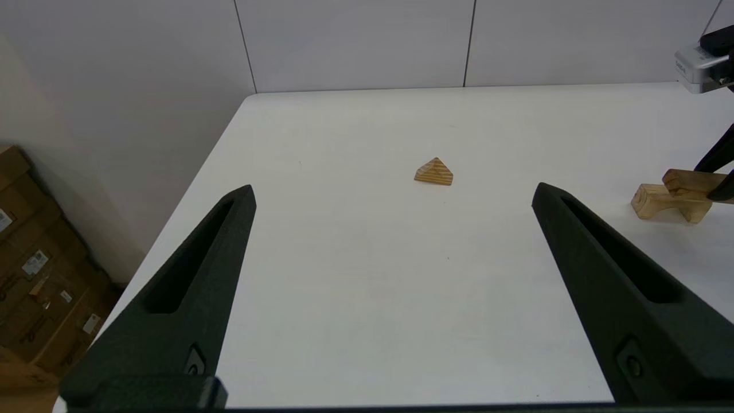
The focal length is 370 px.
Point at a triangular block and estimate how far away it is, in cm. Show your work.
Location: (434, 174)
Endpoints: (419, 167), (452, 173)
Size in the image = √((452 - 419)² + (173 - 167)²) = 34 px
Physical size ≈ 4.2 cm
Distance from the camera = focal length · physical size / size in the image = 370 · 4.2 / 34 = 45.7 cm
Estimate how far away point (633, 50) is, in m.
0.646
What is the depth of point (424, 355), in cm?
30.2
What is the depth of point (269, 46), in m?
0.652
